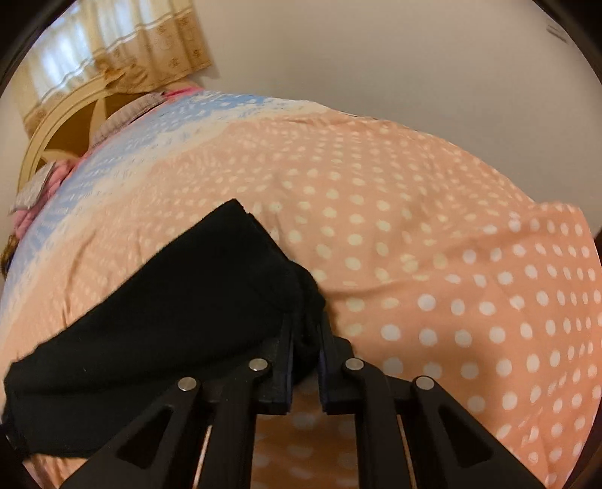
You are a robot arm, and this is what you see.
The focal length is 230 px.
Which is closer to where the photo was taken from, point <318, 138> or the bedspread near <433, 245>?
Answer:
The bedspread near <433, 245>
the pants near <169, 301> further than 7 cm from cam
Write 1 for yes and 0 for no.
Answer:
1
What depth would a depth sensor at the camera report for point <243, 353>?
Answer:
10.3 cm
